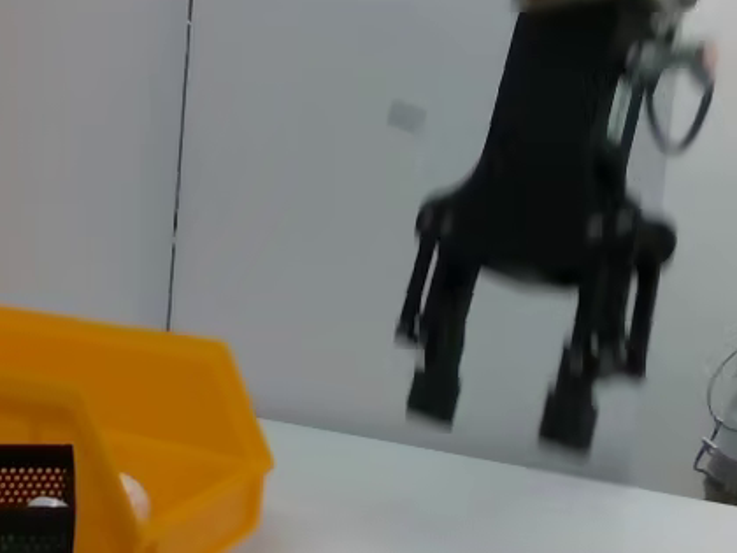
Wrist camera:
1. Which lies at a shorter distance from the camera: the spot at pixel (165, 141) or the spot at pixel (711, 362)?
the spot at pixel (165, 141)
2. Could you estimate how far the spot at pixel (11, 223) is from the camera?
roughly 736 mm
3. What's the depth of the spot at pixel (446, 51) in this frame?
roughly 889 mm
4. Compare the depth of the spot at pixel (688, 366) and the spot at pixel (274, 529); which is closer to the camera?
the spot at pixel (274, 529)
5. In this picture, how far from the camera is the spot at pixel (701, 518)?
roughly 763 mm
